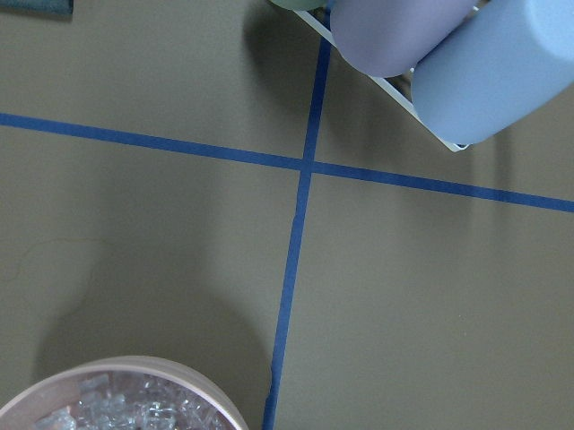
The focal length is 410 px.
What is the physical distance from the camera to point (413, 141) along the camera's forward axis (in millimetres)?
368

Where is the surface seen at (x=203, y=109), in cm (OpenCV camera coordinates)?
(-7.3, -9.0, 35.7)

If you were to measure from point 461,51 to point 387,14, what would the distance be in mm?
50

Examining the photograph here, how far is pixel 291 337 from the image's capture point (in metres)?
0.36

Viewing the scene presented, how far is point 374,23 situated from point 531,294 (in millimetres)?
282

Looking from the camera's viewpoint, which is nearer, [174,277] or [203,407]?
[203,407]

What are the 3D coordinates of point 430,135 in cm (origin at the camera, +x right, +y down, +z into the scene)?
(12.6, -7.0, 36.9)

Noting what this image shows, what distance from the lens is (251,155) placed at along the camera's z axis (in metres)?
0.36

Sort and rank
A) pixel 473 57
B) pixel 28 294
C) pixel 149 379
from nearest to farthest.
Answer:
1. pixel 473 57
2. pixel 149 379
3. pixel 28 294

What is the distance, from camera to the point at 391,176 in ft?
1.21

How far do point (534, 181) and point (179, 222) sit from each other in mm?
320

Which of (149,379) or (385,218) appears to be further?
(385,218)

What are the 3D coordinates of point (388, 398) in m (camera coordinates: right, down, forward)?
(0.090, 0.165, 0.371)

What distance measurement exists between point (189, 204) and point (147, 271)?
0.224 ft

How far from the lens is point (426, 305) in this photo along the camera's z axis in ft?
1.22

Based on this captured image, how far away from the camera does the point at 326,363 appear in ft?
1.21

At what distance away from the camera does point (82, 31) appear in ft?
1.15

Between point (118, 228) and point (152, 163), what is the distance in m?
0.06

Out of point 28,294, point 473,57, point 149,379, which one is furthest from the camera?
point 28,294

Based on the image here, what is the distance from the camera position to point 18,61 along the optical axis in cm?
34.8

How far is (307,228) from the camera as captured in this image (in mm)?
364

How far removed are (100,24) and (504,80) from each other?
1.039 feet

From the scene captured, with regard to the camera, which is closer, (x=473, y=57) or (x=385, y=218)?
(x=473, y=57)
